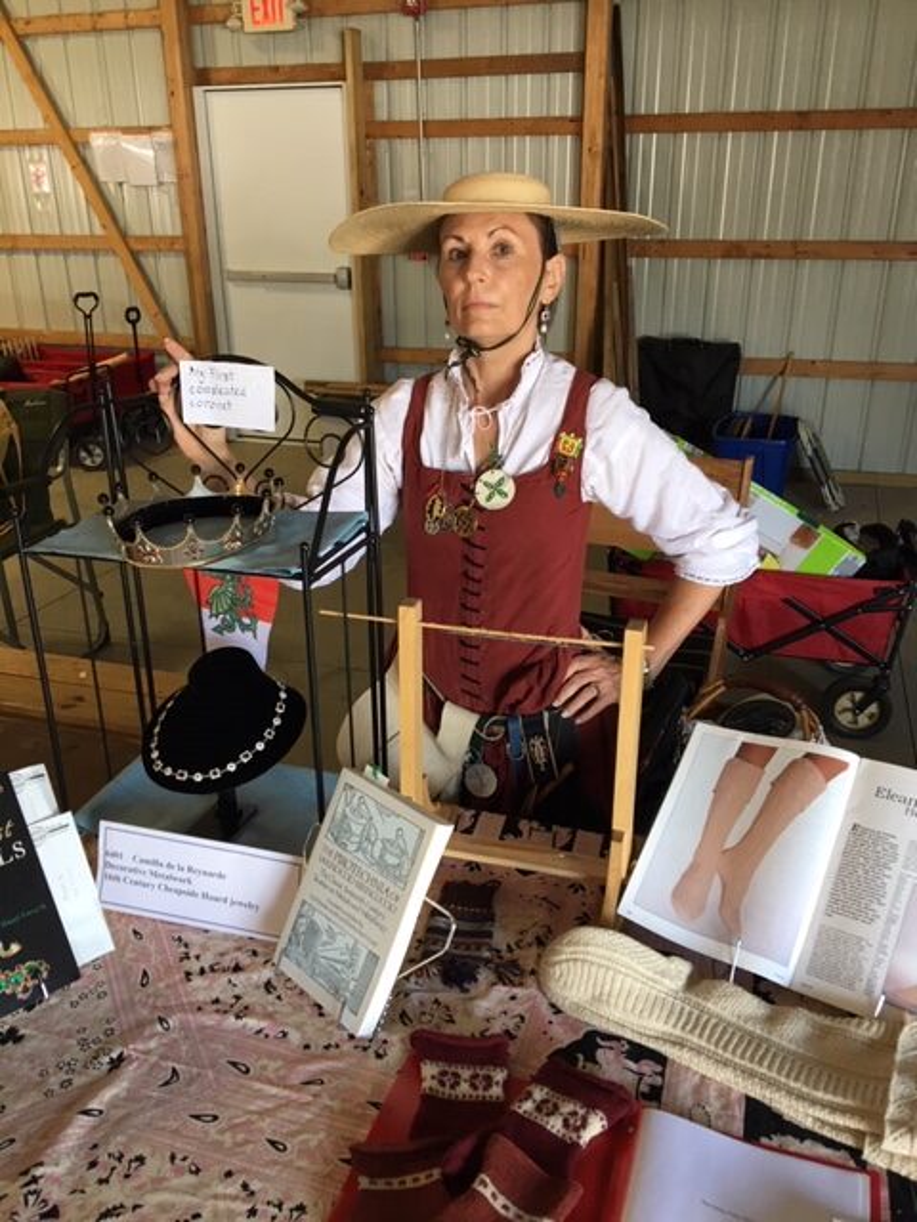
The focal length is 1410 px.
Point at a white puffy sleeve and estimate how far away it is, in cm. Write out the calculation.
Position in the image: (663, 493)
Endpoints: (587, 411), (744, 577)
Size in the image = √((744 − 587)² + (577 − 411)²) = 228 px
Actual size ≈ 30.3 cm
Depth = focal length × actual size / size in the image = 1410 × 30.3 / 228 = 187.4 cm
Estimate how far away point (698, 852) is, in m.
1.460
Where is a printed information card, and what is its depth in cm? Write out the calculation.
Position in the image: (195, 881)
Endpoints: (100, 862), (293, 898)
Size in the image = √((293 − 100)² + (898 − 862)²) = 196 px
Actual size ≈ 21.6 cm
Depth = focal length × actual size / size in the image = 1410 × 21.6 / 196 = 155.4 cm
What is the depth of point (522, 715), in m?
1.866
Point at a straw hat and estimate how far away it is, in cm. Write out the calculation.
Position in the image: (482, 197)
Endpoints: (333, 231), (661, 224)
Size in the image = √((661 − 333)² + (231 − 224)²) = 328 px
Actual size ≈ 43.3 cm
Depth = focal length × actual size / size in the image = 1410 × 43.3 / 328 = 186.1 cm
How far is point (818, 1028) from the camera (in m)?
1.363
